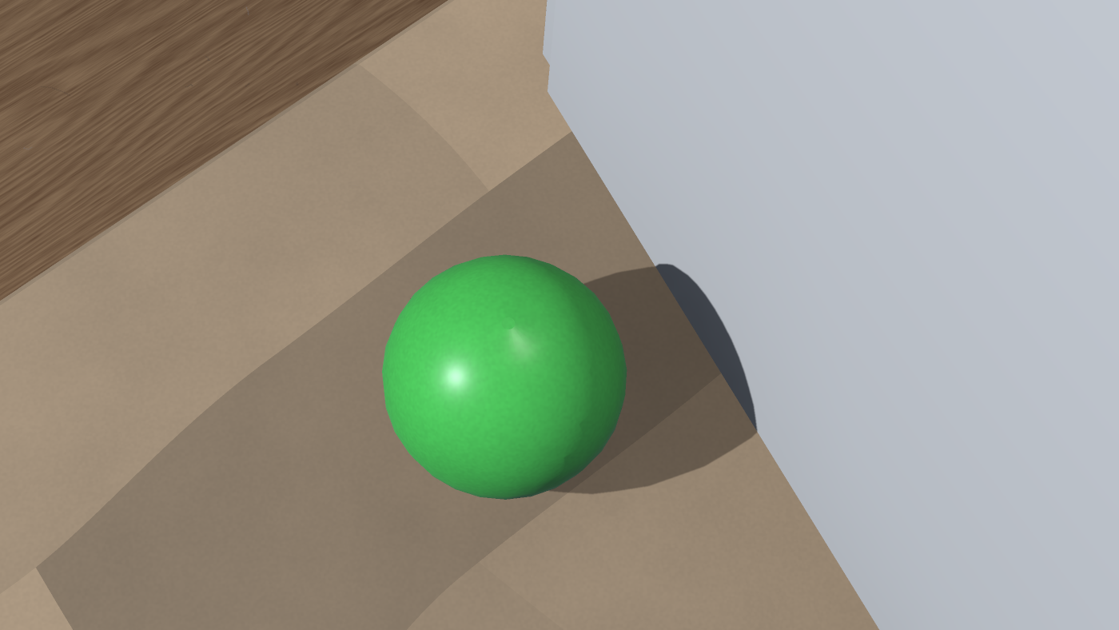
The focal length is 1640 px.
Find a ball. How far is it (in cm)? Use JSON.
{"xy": [504, 376], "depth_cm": 26.7}
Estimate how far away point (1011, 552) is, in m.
0.23
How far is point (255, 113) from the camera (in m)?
1.08
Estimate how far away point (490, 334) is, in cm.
26.8
